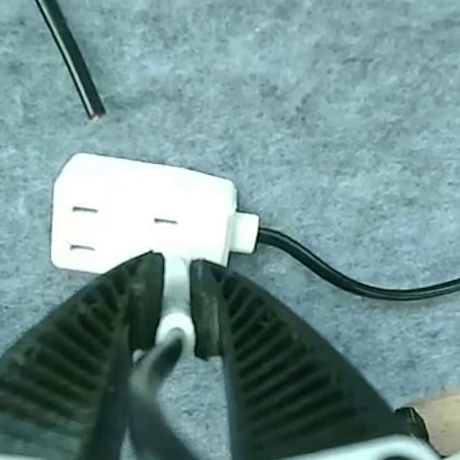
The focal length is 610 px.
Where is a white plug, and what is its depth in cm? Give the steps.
Pixel: (120, 209)
Opposite edges: (52, 208), (256, 235)
Span in pixels = sqrt((256 - 52)^2 + (235 - 208)^2) = 206 px
Physical span ≈ 5.7 cm
Depth = focal length * physical span / span in pixels = 610 * 5.7 / 206 = 16.9 cm
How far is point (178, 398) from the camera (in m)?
0.206
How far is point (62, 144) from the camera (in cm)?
17.5
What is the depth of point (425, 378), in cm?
19.8
